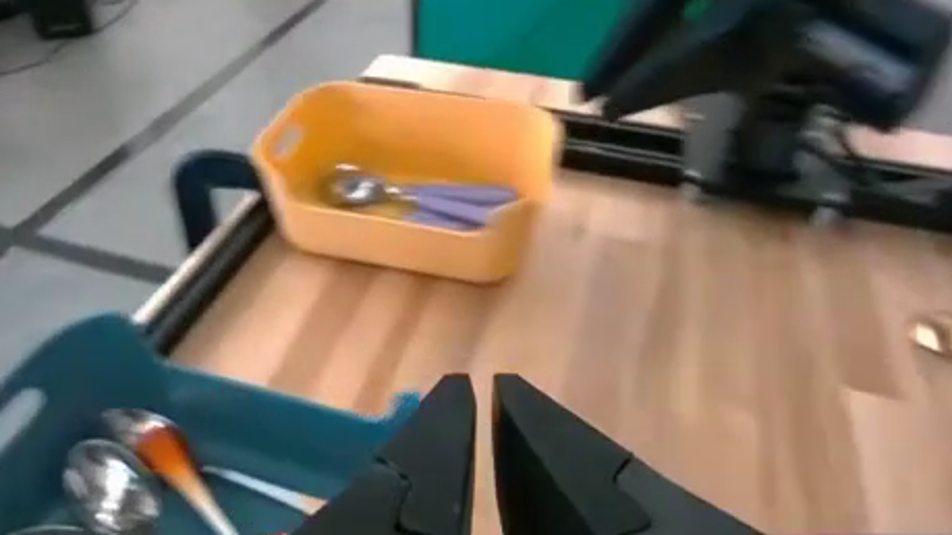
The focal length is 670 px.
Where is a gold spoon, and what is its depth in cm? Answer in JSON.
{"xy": [946, 334], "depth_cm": 44.6}
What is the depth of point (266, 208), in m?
0.515
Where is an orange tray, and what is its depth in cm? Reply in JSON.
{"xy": [415, 135], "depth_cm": 54.8}
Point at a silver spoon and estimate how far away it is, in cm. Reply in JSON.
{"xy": [108, 488], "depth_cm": 33.0}
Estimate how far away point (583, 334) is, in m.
0.446
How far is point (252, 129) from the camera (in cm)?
236.9
